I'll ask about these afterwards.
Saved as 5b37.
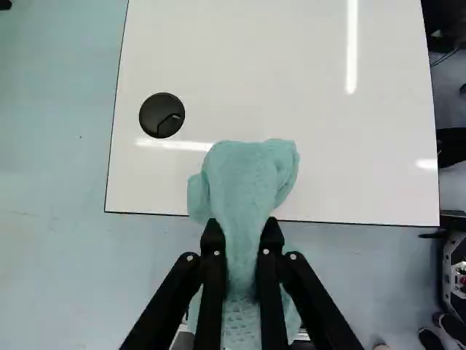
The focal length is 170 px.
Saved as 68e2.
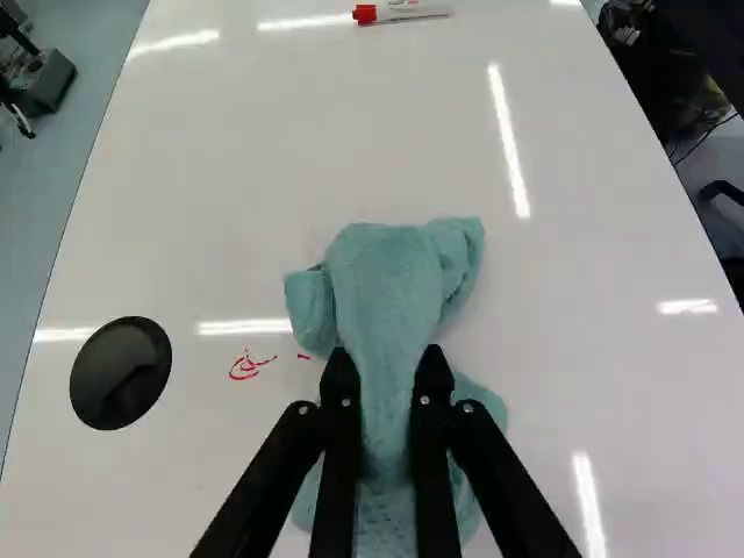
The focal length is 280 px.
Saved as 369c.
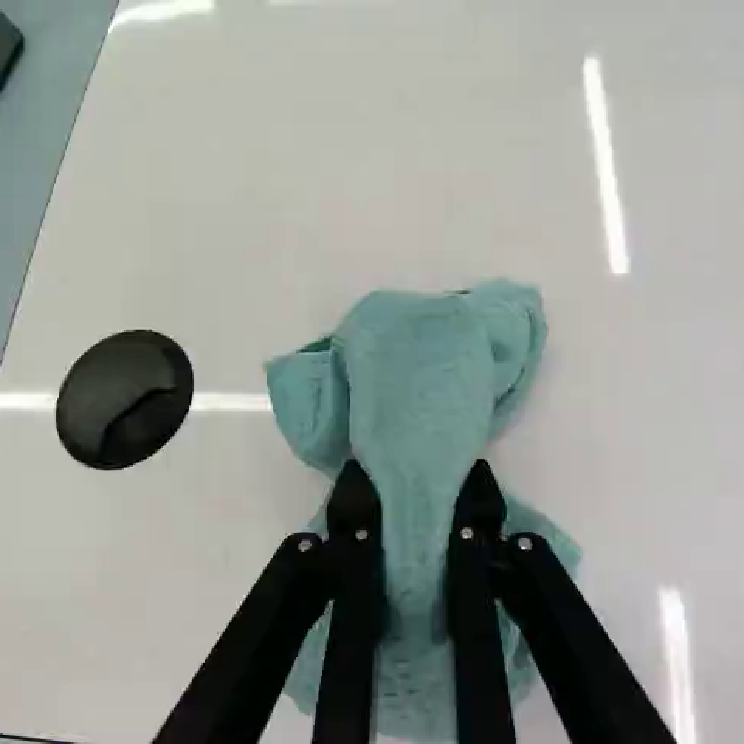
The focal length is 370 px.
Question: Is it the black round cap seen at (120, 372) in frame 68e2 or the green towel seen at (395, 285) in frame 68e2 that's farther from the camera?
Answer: The black round cap, by depth.

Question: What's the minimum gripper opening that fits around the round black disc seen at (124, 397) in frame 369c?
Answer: Best guess: 3.6 inches.

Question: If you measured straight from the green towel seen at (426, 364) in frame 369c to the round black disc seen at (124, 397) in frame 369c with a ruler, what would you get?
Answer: It's about 8.2 inches.

